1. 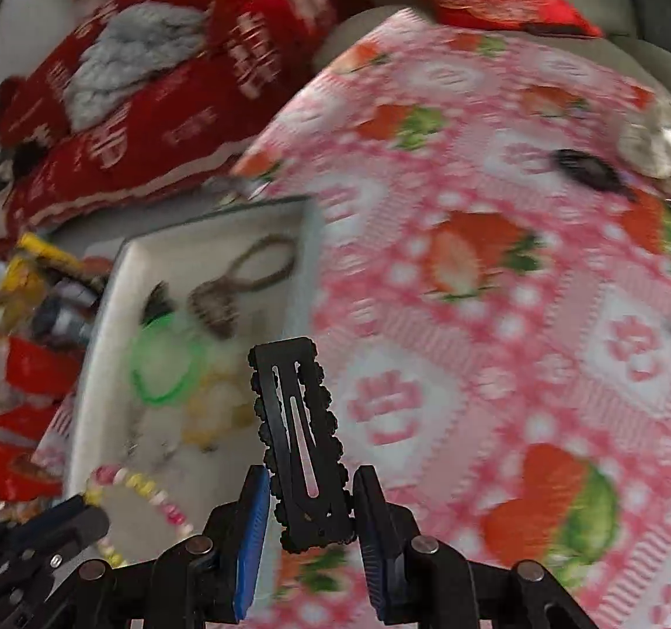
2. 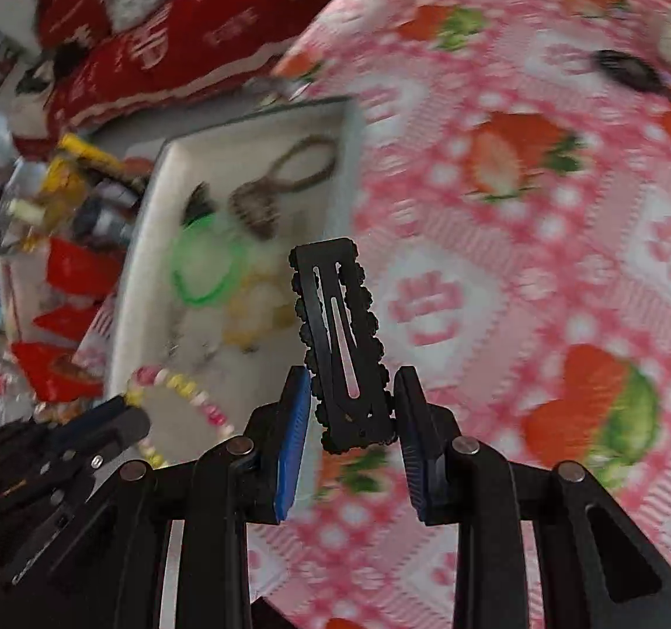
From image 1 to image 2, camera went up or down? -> Down.
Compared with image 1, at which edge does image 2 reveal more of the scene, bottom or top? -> Bottom.
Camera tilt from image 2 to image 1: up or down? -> Up.
